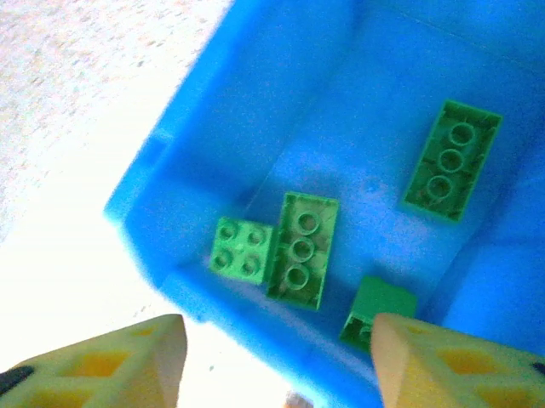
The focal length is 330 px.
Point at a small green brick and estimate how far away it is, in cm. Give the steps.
Location: (241, 257)
Edge pixels: (214, 245), (270, 256)
Apparent span = √((270 - 214)² + (256 - 245)²) = 57 px
Real span ≈ 3.2 cm
Distance = focal length × real span / apparent span = 330 × 3.2 / 57 = 18.5 cm
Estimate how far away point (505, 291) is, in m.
0.13
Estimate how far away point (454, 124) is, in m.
0.19
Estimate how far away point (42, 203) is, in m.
0.27
